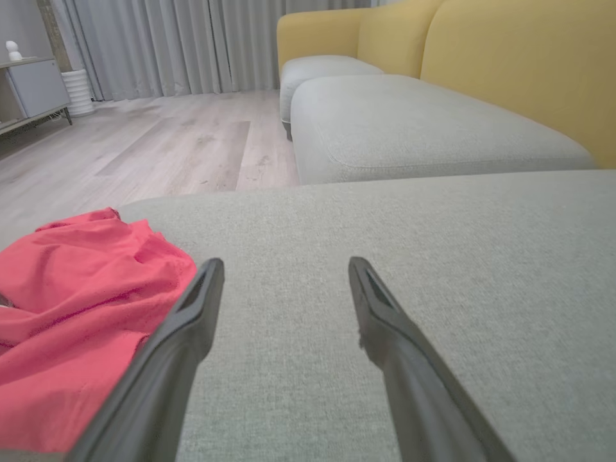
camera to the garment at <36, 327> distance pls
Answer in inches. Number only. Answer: 6.6
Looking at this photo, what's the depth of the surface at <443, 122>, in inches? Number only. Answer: 28.2
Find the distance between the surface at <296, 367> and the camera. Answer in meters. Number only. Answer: 0.193
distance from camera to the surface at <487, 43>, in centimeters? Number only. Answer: 105.4
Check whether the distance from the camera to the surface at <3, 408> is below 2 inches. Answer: nope
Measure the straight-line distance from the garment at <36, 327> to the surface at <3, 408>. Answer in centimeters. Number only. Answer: 4.6
